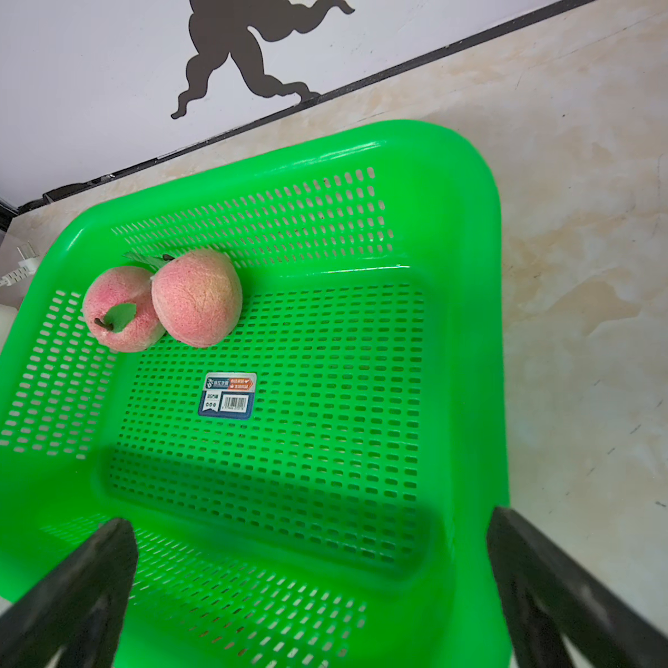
Counting only the direction the gripper points, the peach at (120, 286) is ahead of the jaw tips by 24.1 cm.
In this image, the peach at (120, 286) sits on the gripper's left.
The TCP must translate sideways to align with the green basket at (309, 516), by 0.2 cm left.
